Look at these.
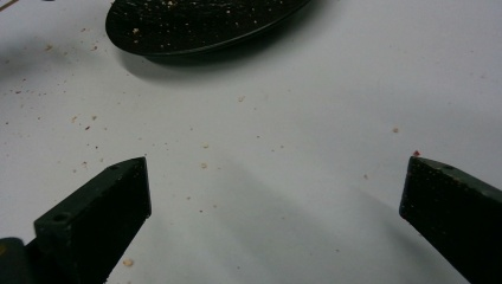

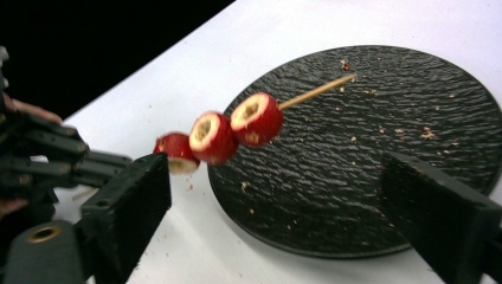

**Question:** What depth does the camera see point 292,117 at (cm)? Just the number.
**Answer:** 24

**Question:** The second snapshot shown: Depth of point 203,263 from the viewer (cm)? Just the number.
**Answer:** 19

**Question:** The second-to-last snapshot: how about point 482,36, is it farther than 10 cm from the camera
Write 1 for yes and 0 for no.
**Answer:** 1

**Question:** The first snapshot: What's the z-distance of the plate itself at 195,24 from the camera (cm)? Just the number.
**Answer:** 22

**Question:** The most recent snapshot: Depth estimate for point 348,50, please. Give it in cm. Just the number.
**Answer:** 26

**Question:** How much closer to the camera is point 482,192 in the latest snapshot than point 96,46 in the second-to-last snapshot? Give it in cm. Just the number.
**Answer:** 13

